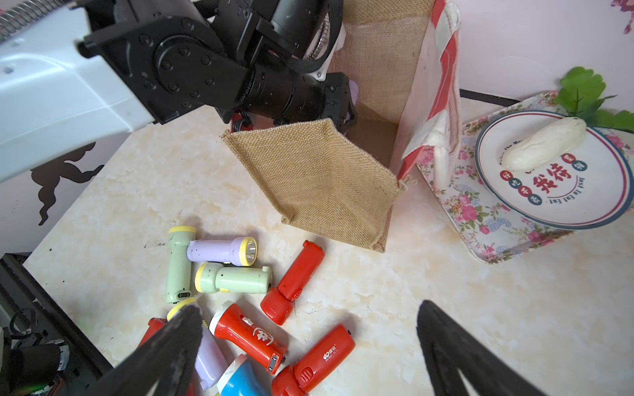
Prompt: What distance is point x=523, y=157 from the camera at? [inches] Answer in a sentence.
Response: In this image, the depth of point x=523, y=157 is roughly 13.6 inches.

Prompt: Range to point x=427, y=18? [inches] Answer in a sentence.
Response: The image puts point x=427, y=18 at a depth of 10.6 inches.

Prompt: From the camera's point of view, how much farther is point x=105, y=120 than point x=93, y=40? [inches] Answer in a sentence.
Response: Point x=105, y=120 sits deeper in the scene than point x=93, y=40, by 1.0 inches.

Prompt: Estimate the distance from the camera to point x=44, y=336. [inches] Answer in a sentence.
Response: In camera coordinates, point x=44, y=336 has a depth of 16.1 inches.

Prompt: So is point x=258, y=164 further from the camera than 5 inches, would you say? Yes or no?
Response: yes

